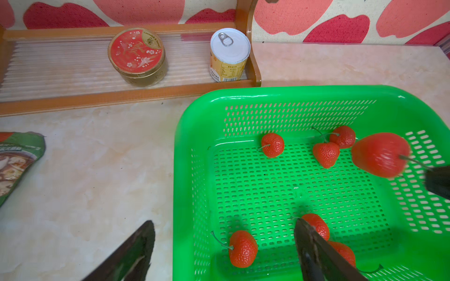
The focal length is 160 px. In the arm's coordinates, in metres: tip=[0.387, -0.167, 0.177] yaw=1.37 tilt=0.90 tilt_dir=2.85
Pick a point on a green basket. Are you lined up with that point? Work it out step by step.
Green basket: at (236, 189)
Spot straight below the gripper: (211, 219)
Error right in the picture ≈ 0.039 m
Error up in the picture ≈ 0.041 m
Picture right, in the arm's axes = (cos(yaw), sin(yaw)) = (cos(1.37), sin(1.37)) = (0.199, 0.980)
Picture up, in the arm's axes = (-sin(yaw), cos(yaw)) = (-0.980, 0.199)
Move = error right × picture right + error up × picture up = 0.039 × (0.199, 0.980) + 0.041 × (-0.980, 0.199) = (-0.032, 0.046) m
Goal = tip + move = (0.387, -0.167) + (-0.032, 0.046) = (0.355, -0.121) m
Length of the move = √((-0.032)² + 0.046²) = 0.056 m
Lined up (within 0.02 m)? 0.056 ≥ 0.02, so no
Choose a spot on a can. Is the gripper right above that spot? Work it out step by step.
Can: at (230, 43)
Spot straight below the gripper: (211, 219)
Error right in the picture ≈ 0.025 m
Error up in the picture ≈ 0.272 m
Picture right, in the arm's axes = (cos(yaw), sin(yaw)) = (cos(1.37), sin(1.37)) = (0.199, 0.980)
Picture up, in the arm's axes = (-sin(yaw), cos(yaw)) = (-0.980, 0.199)
Move = error right × picture right + error up × picture up = 0.025 × (0.199, 0.980) + 0.272 × (-0.980, 0.199) = (-0.262, 0.079) m
Goal = tip + move = (0.387, -0.167) + (-0.262, 0.079) = (0.125, -0.088) m
Length of the move = √((-0.262)² + 0.079²) = 0.274 m
Lined up (within 0.02 m)? 0.274 ≥ 0.02, so no
